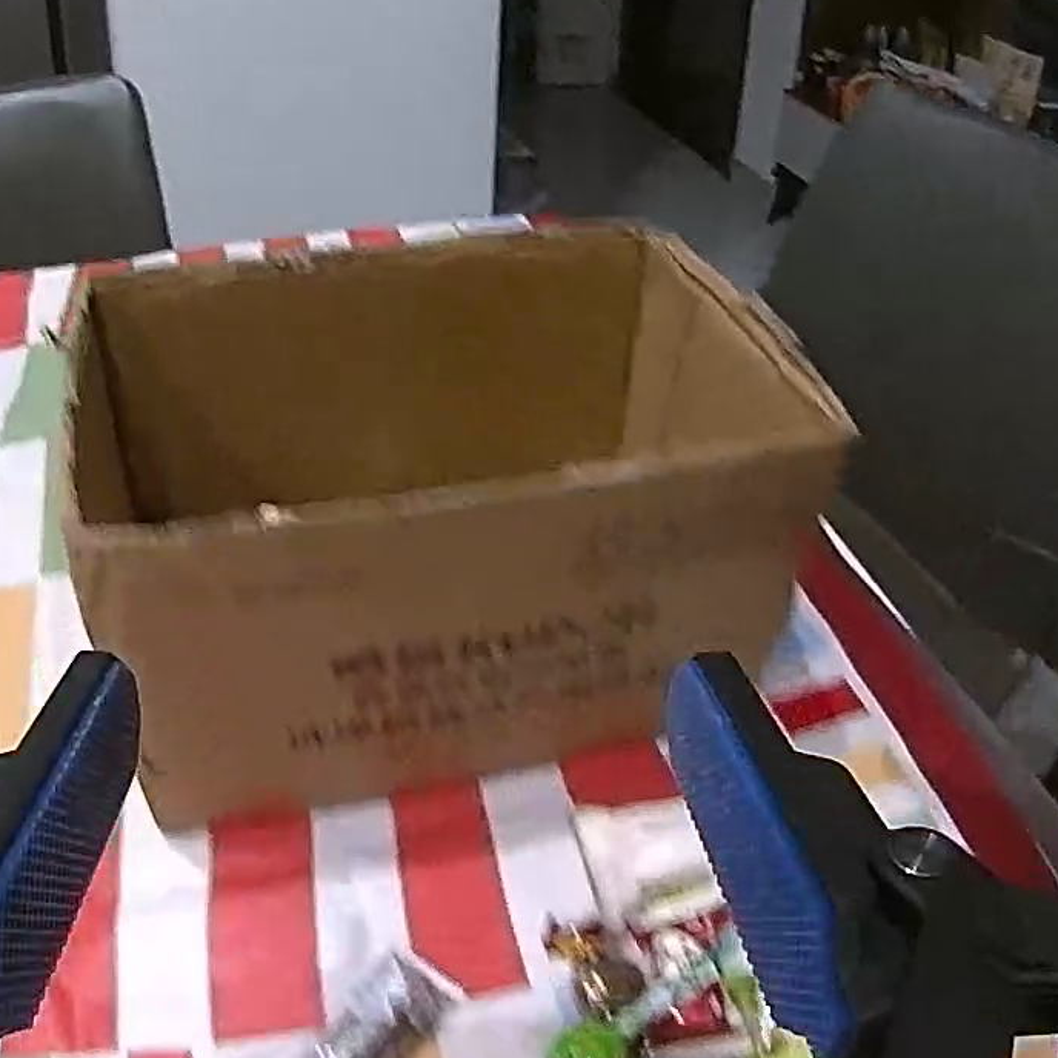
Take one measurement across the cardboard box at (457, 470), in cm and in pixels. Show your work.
True size ≈ 19.7 cm
Opposite edges: (428, 245), (496, 770)
Size in the image = √((496 − 428)² + (770 − 245)²) = 529 px
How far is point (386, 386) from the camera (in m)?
0.388
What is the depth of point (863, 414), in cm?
78.2
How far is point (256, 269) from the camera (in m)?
0.346
